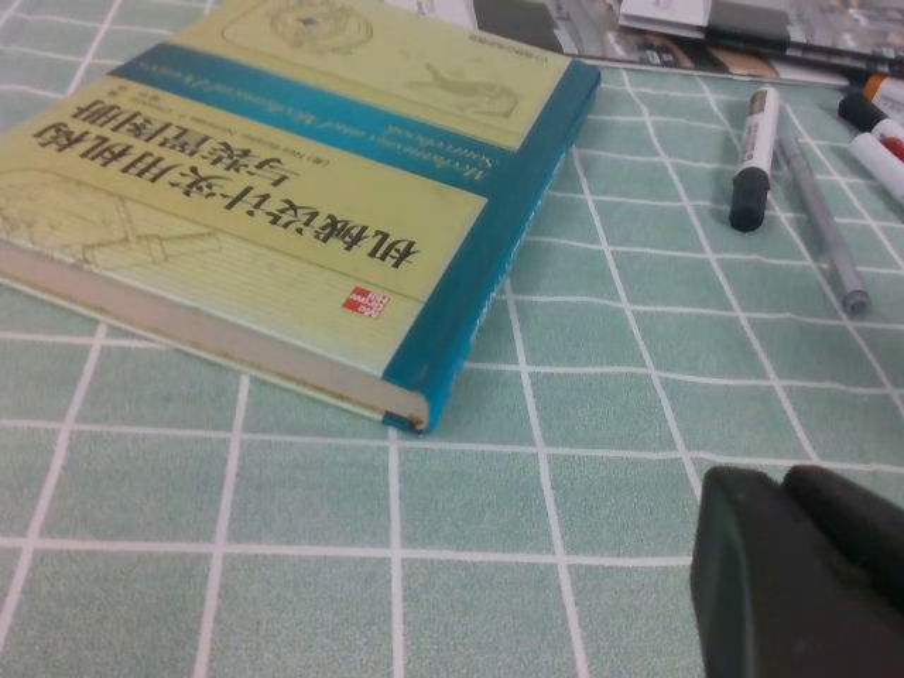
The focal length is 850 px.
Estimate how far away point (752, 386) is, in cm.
31.8
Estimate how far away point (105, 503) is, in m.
0.24
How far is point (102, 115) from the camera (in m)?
0.34
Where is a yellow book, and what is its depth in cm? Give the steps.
Pixel: (297, 191)
Opposite edges: (73, 94), (513, 253)
Span in the image = √((513 − 73)² + (253 − 94)²) = 468 px
True span ≈ 19.0 cm
Distance from the camera = focal length × true span ÷ span in the image = 850 × 19.0 ÷ 468 = 34.5 cm
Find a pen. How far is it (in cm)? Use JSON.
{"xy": [852, 290], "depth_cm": 36.2}
